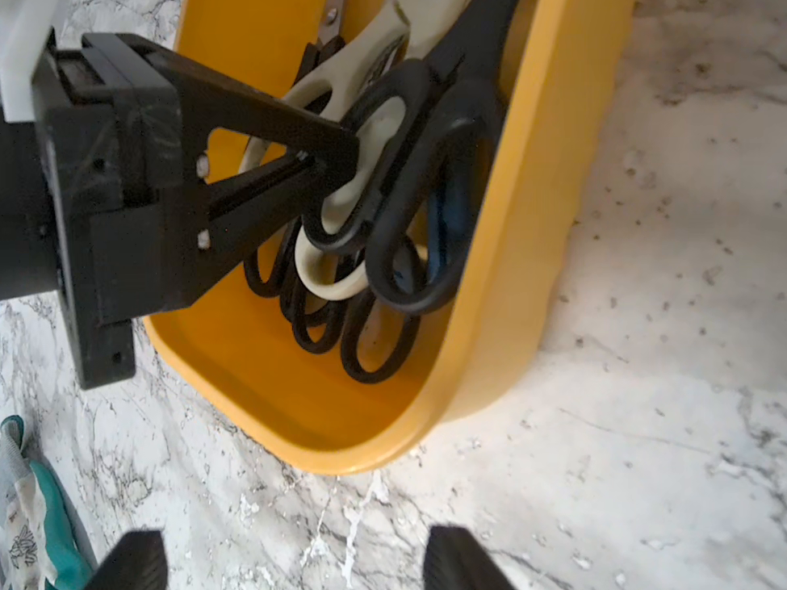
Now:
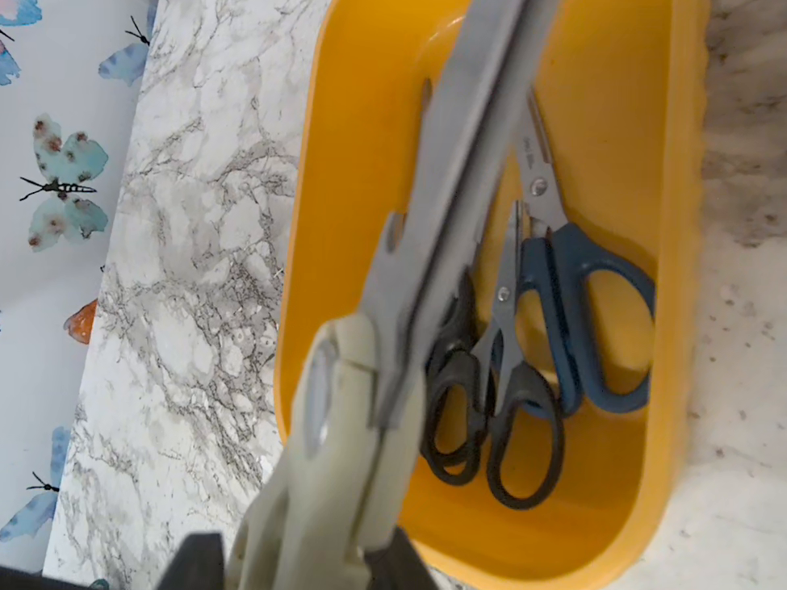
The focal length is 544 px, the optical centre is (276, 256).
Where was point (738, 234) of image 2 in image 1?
[661, 88]
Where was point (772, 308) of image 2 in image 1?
[675, 181]
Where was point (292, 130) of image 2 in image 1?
out of view
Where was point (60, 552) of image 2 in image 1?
out of view
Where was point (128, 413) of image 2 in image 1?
hidden
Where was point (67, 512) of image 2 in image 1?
out of view
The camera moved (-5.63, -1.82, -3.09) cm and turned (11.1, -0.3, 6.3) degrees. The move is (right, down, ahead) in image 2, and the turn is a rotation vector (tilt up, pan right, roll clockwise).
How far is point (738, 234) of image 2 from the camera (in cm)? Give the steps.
Same point in image 1: (661, 88)
Lens distortion: small, but non-square pixels can throw off triangulation
Depth by eye ≈ 18.8 cm
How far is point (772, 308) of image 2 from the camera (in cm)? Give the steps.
Same point in image 1: (675, 181)
Lens distortion: small
Without the rotation = (675, 181) rotated by (-11.1, 0.3, -6.3) degrees = (668, 244)
Shift in x = 668 − 772 = -104 px
Pixels from centre = 668 − 276 = 392 px
Depth = (focal length × move right − pixels from centre × move ahead) / shift = (544 × (-5.63) − 392 × (-3.09)) / (-104) = (-3062.72 − (-1211.28)) / (-104) = -1851.44 / (-104) = 17.8 cm
